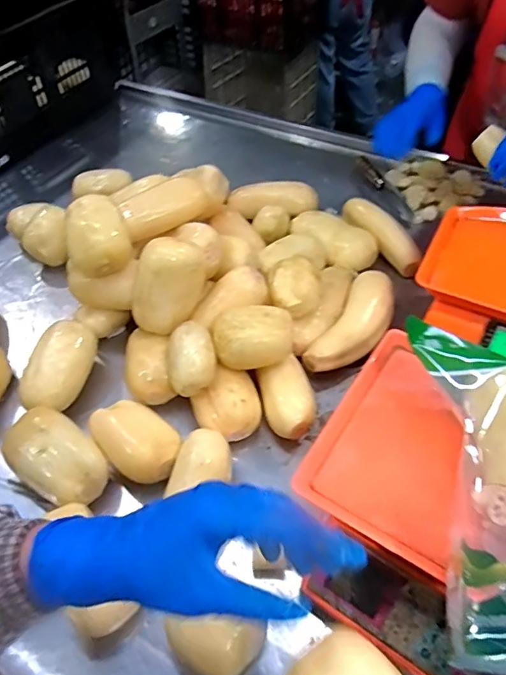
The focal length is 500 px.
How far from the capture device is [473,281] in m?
0.65

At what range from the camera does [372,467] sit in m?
0.48

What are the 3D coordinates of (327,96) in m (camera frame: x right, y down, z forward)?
(0.337, -1.095, 2.289)

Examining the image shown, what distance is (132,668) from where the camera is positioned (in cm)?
48.0

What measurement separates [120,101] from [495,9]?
80.6 centimetres

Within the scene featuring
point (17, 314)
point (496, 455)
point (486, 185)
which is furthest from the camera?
point (486, 185)

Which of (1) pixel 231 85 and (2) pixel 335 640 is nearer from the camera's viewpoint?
(2) pixel 335 640

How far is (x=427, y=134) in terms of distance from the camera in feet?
2.60

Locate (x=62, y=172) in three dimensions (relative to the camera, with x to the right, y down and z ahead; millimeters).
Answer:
(-395, -342, 1046)

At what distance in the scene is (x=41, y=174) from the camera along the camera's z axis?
1048 millimetres

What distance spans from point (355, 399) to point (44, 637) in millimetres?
392

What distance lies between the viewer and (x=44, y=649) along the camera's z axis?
49.5 centimetres

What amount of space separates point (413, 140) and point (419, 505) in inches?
23.39

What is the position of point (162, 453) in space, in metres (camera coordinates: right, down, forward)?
(-0.103, 0.131, 0.570)

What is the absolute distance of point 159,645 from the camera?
49.8cm

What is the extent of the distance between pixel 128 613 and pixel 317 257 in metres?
0.54

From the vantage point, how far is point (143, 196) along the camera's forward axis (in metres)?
0.73

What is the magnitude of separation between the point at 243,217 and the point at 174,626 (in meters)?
0.62

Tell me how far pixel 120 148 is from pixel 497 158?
0.76 meters

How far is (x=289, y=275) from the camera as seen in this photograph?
2.249ft

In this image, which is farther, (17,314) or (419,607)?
(17,314)

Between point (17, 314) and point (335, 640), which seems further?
point (17, 314)

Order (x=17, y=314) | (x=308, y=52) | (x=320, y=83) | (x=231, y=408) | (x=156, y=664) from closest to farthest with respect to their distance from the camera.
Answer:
(x=156, y=664)
(x=231, y=408)
(x=17, y=314)
(x=308, y=52)
(x=320, y=83)
